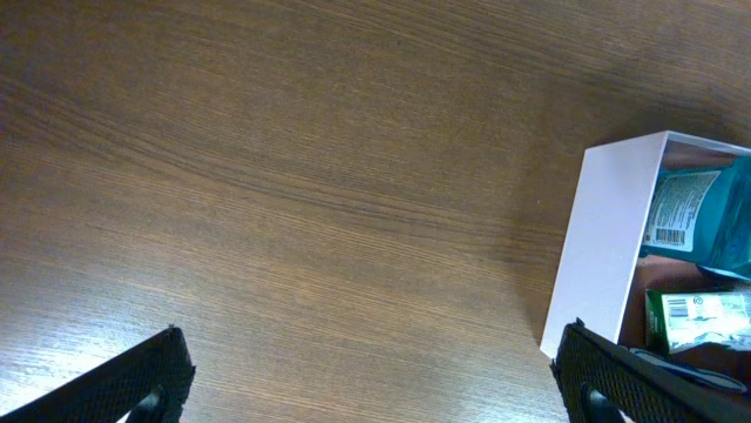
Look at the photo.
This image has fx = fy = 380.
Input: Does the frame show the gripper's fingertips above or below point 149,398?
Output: Above.
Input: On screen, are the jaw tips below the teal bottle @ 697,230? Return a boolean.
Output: True.
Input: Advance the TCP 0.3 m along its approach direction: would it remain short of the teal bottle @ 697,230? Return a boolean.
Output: False
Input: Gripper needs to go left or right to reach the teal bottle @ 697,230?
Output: Right.
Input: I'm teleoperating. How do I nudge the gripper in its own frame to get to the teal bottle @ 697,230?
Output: 0.214 m right; 0.049 m down; 0.150 m forward.
